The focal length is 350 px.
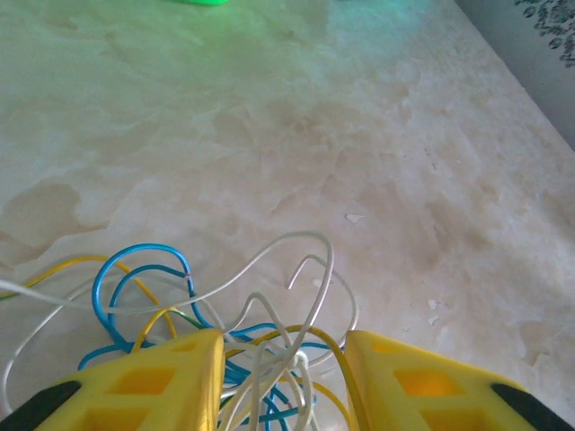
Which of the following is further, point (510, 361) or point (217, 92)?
point (510, 361)

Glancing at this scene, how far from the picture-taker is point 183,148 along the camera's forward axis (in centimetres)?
17.8

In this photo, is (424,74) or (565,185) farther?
(565,185)

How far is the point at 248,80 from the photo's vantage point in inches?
8.78

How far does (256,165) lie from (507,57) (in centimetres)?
55.9

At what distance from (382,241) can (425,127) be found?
0.465ft

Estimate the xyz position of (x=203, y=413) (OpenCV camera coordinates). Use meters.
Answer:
(-0.016, 0.041, 0.074)

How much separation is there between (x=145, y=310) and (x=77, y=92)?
0.107 meters

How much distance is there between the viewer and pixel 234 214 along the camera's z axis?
17.6 centimetres

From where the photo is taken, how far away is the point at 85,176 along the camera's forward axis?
14.9 centimetres

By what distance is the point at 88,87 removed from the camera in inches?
6.58

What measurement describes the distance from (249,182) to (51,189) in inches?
3.53

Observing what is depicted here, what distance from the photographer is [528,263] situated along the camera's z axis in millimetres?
292

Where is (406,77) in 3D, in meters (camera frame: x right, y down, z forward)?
(0.117, -0.132, 0.329)

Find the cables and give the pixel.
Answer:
(256, 310)

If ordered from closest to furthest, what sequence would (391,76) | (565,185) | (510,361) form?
(510,361) < (391,76) < (565,185)

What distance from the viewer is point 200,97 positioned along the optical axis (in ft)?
0.650

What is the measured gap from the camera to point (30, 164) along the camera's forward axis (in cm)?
14.0
